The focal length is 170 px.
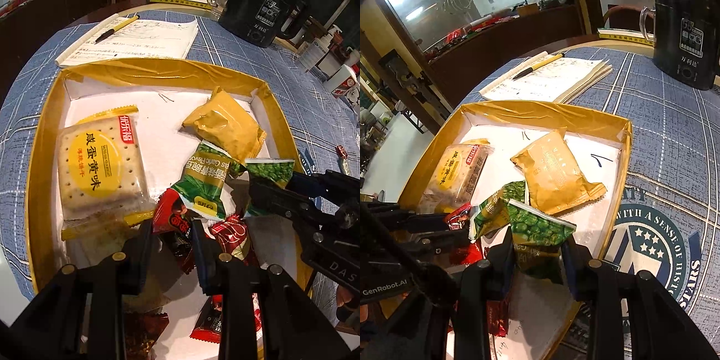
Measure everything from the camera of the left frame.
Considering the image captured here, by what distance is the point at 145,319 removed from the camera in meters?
0.095

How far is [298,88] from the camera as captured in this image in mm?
276

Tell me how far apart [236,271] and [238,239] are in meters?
0.072

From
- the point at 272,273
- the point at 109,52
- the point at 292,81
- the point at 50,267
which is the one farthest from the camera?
the point at 292,81

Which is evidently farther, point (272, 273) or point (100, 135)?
point (100, 135)

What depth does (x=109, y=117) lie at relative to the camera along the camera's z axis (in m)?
0.131

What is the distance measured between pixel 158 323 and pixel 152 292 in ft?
0.098

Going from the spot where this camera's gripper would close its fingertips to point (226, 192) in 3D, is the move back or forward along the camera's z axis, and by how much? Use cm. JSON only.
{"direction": "forward", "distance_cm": 2.6}

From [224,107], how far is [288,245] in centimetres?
16.0

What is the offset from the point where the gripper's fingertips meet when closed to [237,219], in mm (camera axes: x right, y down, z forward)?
(58, -2, 12)

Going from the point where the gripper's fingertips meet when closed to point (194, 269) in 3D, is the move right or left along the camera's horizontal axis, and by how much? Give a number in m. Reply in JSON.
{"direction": "right", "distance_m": 0.020}

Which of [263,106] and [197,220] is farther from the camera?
[263,106]

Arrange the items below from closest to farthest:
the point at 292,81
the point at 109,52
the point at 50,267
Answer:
1. the point at 50,267
2. the point at 109,52
3. the point at 292,81

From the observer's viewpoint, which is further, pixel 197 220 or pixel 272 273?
pixel 197 220

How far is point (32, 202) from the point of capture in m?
0.082

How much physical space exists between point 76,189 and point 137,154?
0.054 metres

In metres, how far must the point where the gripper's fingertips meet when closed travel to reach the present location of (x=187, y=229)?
0.021

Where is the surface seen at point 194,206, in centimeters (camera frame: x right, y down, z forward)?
(1.1, 2.0, 12.6)

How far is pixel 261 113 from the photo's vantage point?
0.183 meters

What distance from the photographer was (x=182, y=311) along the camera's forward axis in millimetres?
117

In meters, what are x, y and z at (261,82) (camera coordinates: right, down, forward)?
(0.099, -0.117, 0.164)

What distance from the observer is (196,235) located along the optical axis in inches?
3.92

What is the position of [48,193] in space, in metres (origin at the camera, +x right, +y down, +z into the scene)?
(-0.103, 0.010, 0.104)

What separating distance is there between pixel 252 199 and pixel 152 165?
8.9cm

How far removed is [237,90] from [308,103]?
235mm

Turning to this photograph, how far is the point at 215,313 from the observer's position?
0.358 feet

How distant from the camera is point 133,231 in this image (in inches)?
4.45
